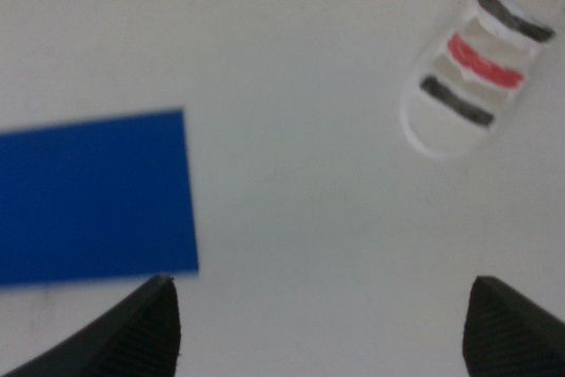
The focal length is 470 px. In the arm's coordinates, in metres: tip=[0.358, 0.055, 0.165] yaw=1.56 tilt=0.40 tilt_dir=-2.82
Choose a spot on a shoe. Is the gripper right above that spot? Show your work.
Shoe: pixel (478, 67)
Where the gripper would land: (343, 251)
Gap right in the image ~ 0.065 m
Gap up in the image ~ 0.094 m
Image right, in the arm's axes = (cos(yaw), sin(yaw)) = (cos(1.56), sin(1.56)) = (0.011, 1.000)
Image up, in the arm's axes = (-sin(yaw), cos(yaw)) = (-1.000, 0.011)
Move = gap right * image right + gap up * image up = 0.065 * (0.011, 1.000) + 0.094 * (-1.000, 0.011) = (-0.093, 0.066) m
Goal = tip + move = (0.358, 0.055) + (-0.093, 0.066) = (0.265, 0.121) m
Distance to move = sqrt((-0.093)**2 + 0.066**2) = 0.114 m
Lined up (within 0.02 m)? 0.114 >= 0.02, so no
